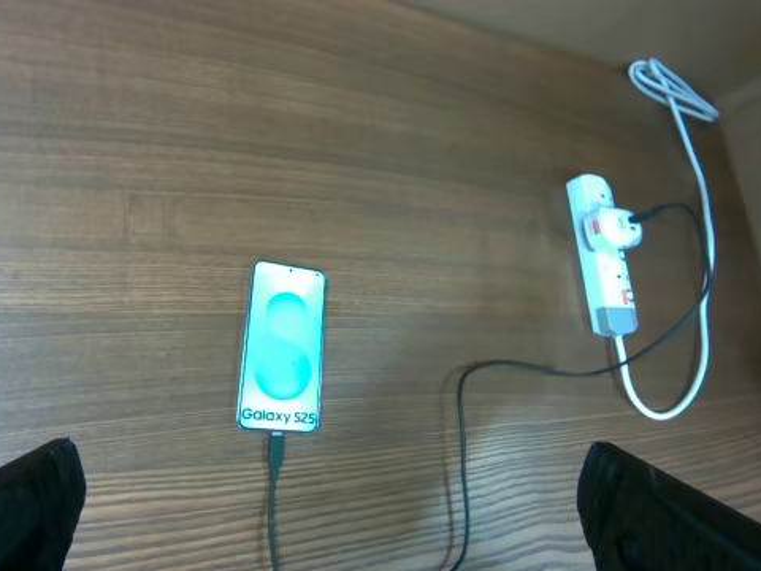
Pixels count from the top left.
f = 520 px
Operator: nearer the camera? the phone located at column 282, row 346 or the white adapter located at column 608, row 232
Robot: The phone is in front.
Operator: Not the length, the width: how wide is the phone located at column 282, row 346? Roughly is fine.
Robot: Probably around 7 centimeters.
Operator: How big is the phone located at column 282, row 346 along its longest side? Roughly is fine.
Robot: I make the phone located at column 282, row 346 about 14 centimeters.
